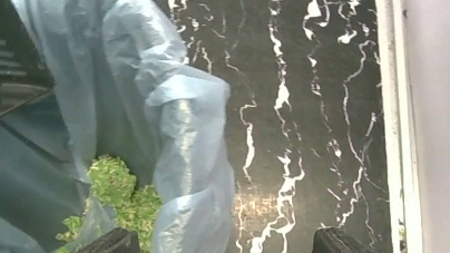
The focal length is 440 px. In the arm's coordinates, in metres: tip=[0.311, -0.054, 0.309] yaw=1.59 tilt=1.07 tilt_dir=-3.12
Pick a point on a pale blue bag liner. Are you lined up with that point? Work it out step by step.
Pale blue bag liner: at (130, 101)
Spot straight below the gripper: (213, 234)
Offset right in the image: about -0.052 m
Offset up in the image: about 0.084 m
Image right, in the arm's axes = (cos(yaw), sin(yaw)) = (cos(1.59), sin(1.59)) = (-0.019, 1.000)
Image up, in the arm's axes = (-sin(yaw), cos(yaw)) = (-1.000, -0.019)
Move = offset right * image right + offset up * image up = -0.052 * (-0.019, 1.000) + 0.084 * (-1.000, -0.019) = (-0.083, -0.054) m
New position = tip + move = (0.311, -0.054) + (-0.083, -0.054) = (0.228, -0.108) m
Length of the move = sqrt((-0.083)^2 + (-0.054)^2) = 0.099 m
Lined up (within 0.02 m)? 0.099 >= 0.02, so no
